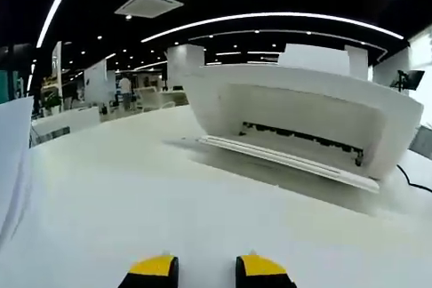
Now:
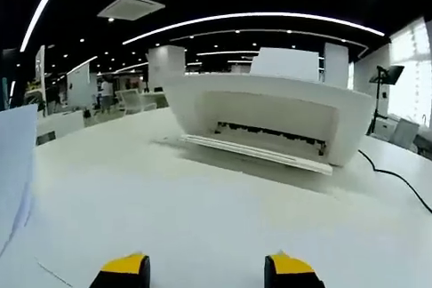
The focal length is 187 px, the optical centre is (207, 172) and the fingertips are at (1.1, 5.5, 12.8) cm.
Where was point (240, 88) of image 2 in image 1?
[269, 82]
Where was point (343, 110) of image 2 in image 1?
[388, 114]
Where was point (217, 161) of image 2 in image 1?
[240, 168]
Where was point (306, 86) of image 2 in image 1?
[343, 82]
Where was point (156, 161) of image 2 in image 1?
[172, 164]
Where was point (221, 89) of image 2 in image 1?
[248, 82]
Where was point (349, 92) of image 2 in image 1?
[392, 92]
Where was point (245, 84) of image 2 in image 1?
[275, 77]
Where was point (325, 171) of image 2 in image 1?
[369, 186]
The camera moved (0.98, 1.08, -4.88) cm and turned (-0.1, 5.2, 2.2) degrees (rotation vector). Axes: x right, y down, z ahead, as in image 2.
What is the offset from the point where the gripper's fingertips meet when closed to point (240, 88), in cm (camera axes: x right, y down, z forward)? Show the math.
In image 1: (269, 82)
Lens distortion: too large to triangulate
Estimated depth ≈ 28.7 cm
Right of the camera ≈ 5.5 cm
Down from the camera ≈ -14.1 cm
Offset = (right, down, depth) - fingertips = (5.5, -14.1, 28.7) - (1.1, 5.5, 12.8) = (4.4, -19.6, 15.9) cm
Would closing now pinch that exact spot? no
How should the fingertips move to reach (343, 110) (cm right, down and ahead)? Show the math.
In image 1: (388, 114)
Lens distortion: too large to triangulate
Estimated depth ≈ 21.9 cm
Right of the camera ≈ 20.8 cm
Down from the camera ≈ -9.5 cm
Offset = (right, down, depth) - fingertips = (20.8, -9.5, 21.9) - (1.1, 5.5, 12.8) = (19.7, -15.0, 9.1) cm
Would closing now pinch that exact spot? no
